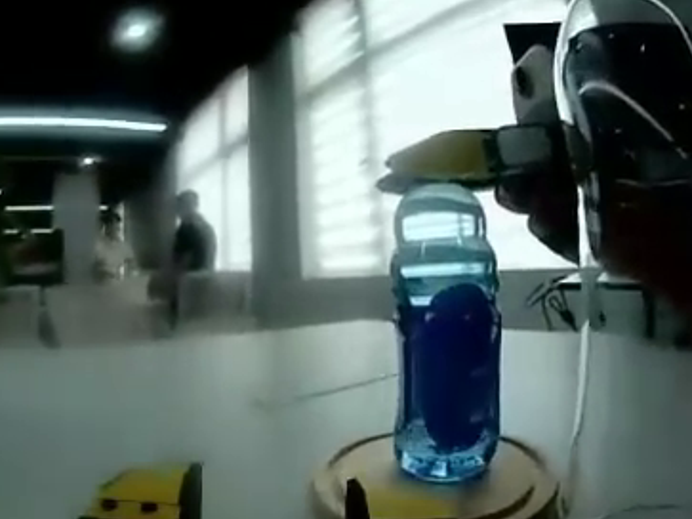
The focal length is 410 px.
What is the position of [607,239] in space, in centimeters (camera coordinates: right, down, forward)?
(15.5, -1.6, 20.3)

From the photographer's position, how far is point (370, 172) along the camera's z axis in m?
2.12

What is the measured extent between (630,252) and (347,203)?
207.7 centimetres

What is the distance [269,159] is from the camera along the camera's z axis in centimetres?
281.8

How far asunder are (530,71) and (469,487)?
29.1cm

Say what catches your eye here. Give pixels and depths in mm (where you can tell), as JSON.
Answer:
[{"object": "round wooden coaster", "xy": [523, 504], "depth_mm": 188}, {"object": "white worktop", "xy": [12, 447], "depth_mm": 249}, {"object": "clear blue-liquid Mizone bottle", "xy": [443, 332]}]

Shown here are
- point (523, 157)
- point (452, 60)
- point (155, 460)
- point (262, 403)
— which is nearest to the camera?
point (523, 157)

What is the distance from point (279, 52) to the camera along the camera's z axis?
107.39 inches

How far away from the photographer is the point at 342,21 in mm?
2228

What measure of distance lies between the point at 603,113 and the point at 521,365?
20.30 inches

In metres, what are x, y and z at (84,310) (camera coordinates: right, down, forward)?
(-0.861, 0.153, 1.130)

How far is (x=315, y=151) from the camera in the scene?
2.44 metres

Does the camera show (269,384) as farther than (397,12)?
No

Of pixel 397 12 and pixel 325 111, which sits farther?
pixel 325 111

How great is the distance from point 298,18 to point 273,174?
1200 mm

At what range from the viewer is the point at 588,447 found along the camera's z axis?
0.27 m

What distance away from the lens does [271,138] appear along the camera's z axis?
280.0cm

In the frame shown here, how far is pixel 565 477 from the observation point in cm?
23.1
